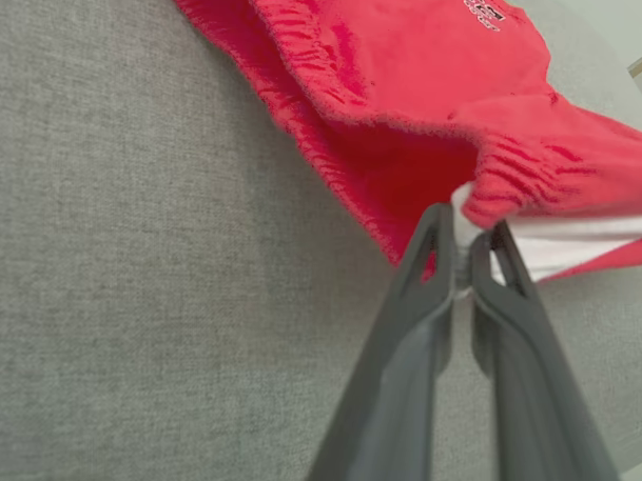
Report the point-to-point distance between point (73, 251) and point (271, 246). (Unit: meters) Answer in a sentence. The direct distance between point (73, 251) and point (271, 246) works out to 0.059 m.
Camera distance of point (28, 375)? (Unit: meters) Answer in a sentence. Along the camera's viewing axis, point (28, 375) is 0.148 m out.
What's the length of the vector from point (435, 9) to point (334, 217)? (Unit: meters) Answer in a sentence. Measured point to point, point (435, 9) and point (334, 217) are 0.150 m apart.
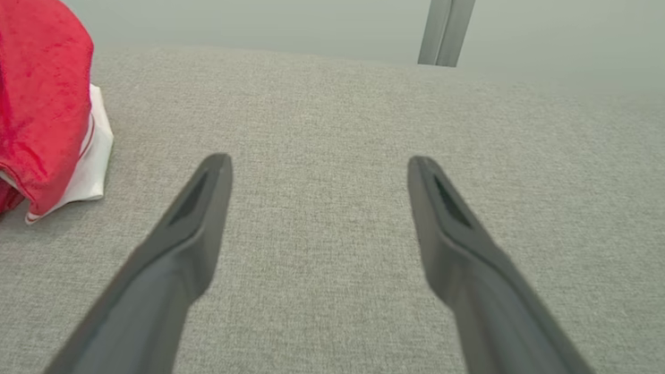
Report the point-to-point distance between point (246, 16) and point (245, 368). (Unit: meters) Answer in a sentence. The direct distance between point (246, 16) and point (245, 368) works out to 0.685 m.
Camera distance of point (592, 284)? (Unit: meters) Answer in a sentence. Along the camera's viewing axis, point (592, 284) is 0.257 m out.
What's the length of the vector from point (123, 207) to point (111, 333)? (Unit: meters) Answer in a sentence. Measured point to point, point (123, 207) and point (111, 333) are 0.218 m apart.
